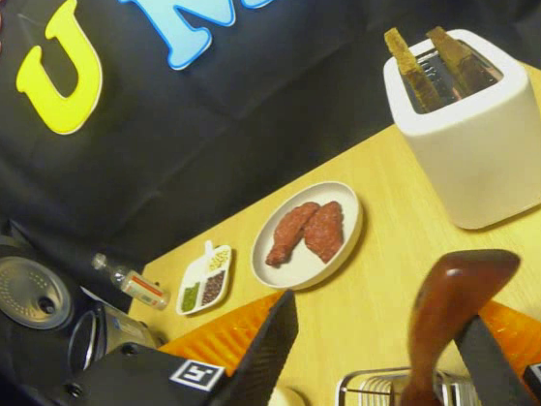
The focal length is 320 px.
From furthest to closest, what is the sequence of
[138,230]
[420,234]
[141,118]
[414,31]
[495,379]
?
[138,230]
[141,118]
[414,31]
[420,234]
[495,379]

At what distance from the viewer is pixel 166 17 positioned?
1.691ft

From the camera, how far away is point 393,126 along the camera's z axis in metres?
0.526

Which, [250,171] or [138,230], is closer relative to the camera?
[250,171]

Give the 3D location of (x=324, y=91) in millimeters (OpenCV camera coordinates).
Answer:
(99, -250, 576)

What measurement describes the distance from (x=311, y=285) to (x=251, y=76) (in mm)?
453

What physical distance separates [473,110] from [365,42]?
43.1 centimetres

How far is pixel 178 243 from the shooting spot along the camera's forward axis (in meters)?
0.876

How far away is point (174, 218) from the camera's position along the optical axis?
0.819 meters

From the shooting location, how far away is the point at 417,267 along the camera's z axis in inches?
11.61

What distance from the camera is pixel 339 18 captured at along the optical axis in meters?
0.485

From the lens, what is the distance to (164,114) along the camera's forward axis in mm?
646

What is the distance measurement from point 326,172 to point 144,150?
0.445 m

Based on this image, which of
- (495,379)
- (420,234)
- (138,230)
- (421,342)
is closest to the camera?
(495,379)

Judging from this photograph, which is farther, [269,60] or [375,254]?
[269,60]

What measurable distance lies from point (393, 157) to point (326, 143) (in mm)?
207

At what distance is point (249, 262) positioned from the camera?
1.772 feet

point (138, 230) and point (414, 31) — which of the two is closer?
point (414, 31)

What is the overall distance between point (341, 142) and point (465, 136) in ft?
1.495

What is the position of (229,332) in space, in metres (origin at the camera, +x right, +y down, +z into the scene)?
(-0.019, 0.056, 0.111)

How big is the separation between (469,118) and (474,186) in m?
0.076

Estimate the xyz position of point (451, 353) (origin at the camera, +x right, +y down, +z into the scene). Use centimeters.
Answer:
(13.9, 15.5, 20.7)

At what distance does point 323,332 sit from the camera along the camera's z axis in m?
0.325
